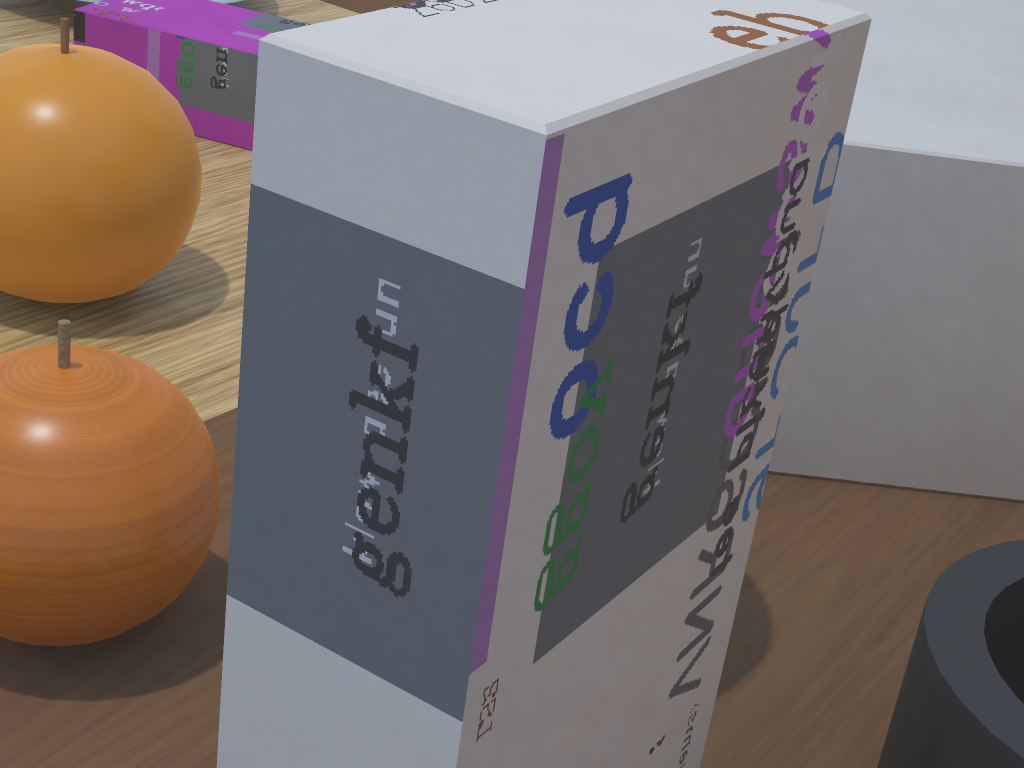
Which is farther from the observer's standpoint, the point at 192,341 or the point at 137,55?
the point at 137,55

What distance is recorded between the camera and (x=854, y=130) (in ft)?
1.400

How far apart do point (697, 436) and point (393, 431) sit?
0.060 metres

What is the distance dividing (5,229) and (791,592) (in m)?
0.240

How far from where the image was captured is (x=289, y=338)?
19.7 cm

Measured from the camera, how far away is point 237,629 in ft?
0.721

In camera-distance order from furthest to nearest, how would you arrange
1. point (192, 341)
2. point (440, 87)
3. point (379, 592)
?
1. point (192, 341)
2. point (379, 592)
3. point (440, 87)

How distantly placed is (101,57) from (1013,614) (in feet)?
0.998

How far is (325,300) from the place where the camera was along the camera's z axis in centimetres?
19.1

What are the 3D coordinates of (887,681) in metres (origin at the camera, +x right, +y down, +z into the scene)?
(0.088, 0.070, 0.379)

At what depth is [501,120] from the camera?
0.169 m

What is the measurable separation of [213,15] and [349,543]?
1.656ft

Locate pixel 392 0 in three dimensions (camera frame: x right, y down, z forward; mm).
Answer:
(-66, -211, 890)

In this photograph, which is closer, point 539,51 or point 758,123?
point 539,51

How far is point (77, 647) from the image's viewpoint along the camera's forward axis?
1.153 feet

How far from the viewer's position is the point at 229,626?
0.221 m

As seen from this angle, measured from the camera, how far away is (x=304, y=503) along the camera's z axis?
0.671ft

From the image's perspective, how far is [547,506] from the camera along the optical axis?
20.0cm

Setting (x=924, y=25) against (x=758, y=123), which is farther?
(x=924, y=25)

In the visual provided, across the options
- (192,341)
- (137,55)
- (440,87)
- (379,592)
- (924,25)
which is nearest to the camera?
(440,87)

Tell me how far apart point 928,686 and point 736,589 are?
0.054 m

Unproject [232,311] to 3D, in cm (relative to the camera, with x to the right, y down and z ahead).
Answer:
(-8.8, -2.3, 51.1)
